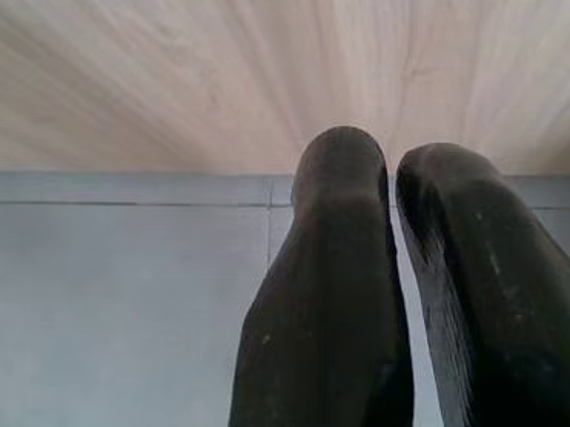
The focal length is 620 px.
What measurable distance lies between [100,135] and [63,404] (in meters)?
0.326

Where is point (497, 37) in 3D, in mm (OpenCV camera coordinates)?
(107, -88, 298)

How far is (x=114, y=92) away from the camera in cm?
42.0

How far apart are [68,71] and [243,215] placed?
33.8cm

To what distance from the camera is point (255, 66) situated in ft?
1.169

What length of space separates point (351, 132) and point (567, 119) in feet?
1.211

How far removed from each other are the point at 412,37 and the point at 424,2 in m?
0.037

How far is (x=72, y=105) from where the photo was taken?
453 millimetres

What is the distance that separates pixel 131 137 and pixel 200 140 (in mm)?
61

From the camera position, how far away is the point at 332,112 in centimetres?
43.0

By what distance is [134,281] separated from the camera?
27.99 inches

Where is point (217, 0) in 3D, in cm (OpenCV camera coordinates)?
(-3.0, -9.8, 28.2)

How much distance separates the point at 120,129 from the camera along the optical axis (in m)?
0.512

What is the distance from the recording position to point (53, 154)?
25.03 inches

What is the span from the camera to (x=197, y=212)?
0.710 metres

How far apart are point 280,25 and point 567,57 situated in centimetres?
15.5

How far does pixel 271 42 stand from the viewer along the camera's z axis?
0.321m

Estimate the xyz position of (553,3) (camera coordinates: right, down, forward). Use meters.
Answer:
(0.119, -0.093, 0.259)
